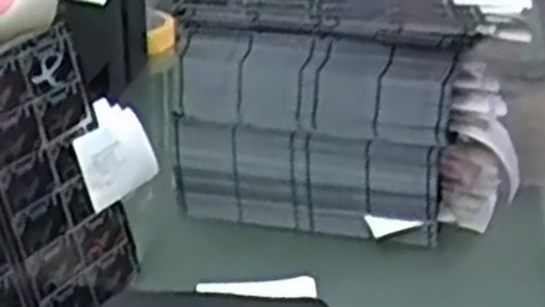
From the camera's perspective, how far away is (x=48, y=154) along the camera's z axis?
1.662 ft

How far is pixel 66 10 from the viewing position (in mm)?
666

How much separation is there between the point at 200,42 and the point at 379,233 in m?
0.16

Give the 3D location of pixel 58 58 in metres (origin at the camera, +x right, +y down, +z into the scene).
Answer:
(-0.112, -0.049, 0.510)

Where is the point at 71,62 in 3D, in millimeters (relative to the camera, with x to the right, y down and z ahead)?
(-107, -48, 519)

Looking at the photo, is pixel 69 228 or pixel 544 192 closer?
pixel 69 228

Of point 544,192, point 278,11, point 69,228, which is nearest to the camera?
point 69,228

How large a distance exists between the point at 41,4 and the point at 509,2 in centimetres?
30.9

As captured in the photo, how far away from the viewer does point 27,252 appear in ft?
1.61

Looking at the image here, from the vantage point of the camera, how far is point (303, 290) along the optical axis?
21.57 inches

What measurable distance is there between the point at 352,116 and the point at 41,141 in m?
0.19

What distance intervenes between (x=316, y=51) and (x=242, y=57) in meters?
0.04

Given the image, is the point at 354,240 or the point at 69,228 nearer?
the point at 69,228

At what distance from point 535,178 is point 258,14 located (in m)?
0.26

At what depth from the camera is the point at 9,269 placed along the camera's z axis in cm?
47.7

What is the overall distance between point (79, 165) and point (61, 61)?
0.186ft

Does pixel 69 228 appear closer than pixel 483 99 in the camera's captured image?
Yes

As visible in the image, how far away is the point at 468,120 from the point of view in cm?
61.4

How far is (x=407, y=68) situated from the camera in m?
0.58

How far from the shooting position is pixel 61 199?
20.27 inches

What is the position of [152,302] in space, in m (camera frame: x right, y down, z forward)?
(-0.067, 0.083, 0.542)

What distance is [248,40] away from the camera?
582mm

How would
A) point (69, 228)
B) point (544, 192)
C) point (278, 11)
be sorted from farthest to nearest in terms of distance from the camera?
point (544, 192) > point (278, 11) > point (69, 228)
